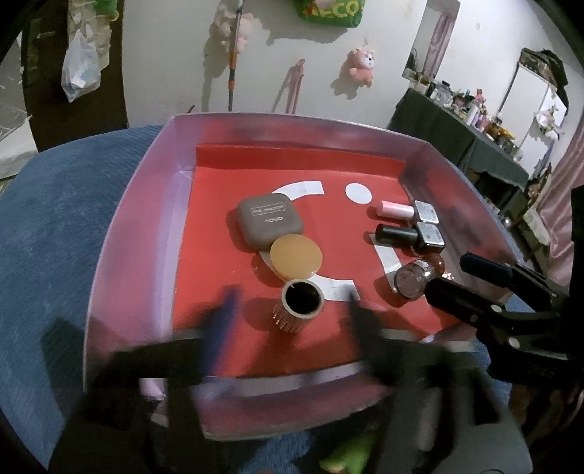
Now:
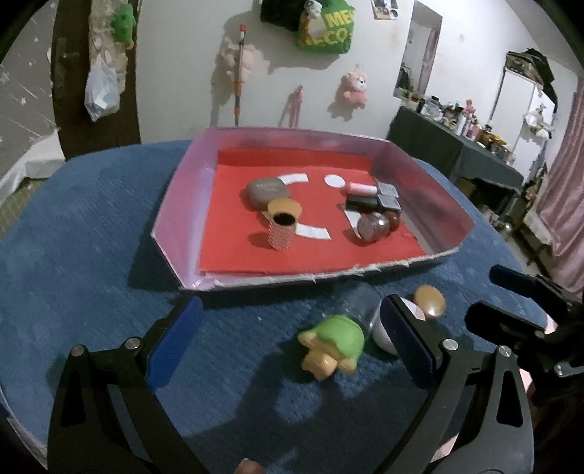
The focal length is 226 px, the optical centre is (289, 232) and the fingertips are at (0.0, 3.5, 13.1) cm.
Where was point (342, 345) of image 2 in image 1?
out of view
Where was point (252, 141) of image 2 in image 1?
[245, 132]
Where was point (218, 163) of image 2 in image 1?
[196, 164]
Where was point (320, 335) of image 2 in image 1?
[353, 473]
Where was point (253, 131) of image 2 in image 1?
[246, 118]
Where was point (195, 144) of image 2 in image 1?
[161, 140]
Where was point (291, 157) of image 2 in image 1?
[299, 156]
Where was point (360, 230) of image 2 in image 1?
[399, 283]
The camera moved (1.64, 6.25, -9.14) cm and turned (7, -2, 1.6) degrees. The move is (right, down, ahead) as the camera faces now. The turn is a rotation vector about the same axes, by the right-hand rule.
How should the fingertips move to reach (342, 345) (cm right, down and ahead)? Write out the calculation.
In image 1: out of view, so can't triangulate
Estimated depth ≈ 12.9 cm
Right of the camera ≈ 3.4 cm
Down from the camera ≈ 7.3 cm
From the fingertips = (right, down, depth) - fingertips = (3.4, 7.3, 12.9) - (0.0, 3.5, 13.1) = (3.4, 3.8, -0.2) cm
Would the fingertips close on that exact spot? no
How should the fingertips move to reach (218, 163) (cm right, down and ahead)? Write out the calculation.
In image 1: (196, 164)
Lens distortion: small
With the camera's turn undone = (196, 164) rotated by (-7, 2, -1.6) degrees = (206, 196)
Disparity in y = 196 - 163 = 33 px
Pixels from centre = 196 - 232 = -36 px
Depth = (focal length × move down - pixels from centre × move ahead) / disparity = (226 × 6.25 - (-36) × (-9.14)) / 33 = (1412.5 - 329.04) / 33 = 1083.46 / 33 = 32.8 cm
Right of the camera ≈ -11.1 cm
Down from the camera ≈ -10.8 cm
From the fingertips = (right, down, depth) - fingertips = (-11.1, -10.8, 32.8) - (0.0, 3.5, 13.1) = (-11.1, -14.3, 19.7) cm
Would the fingertips close on that exact spot? no
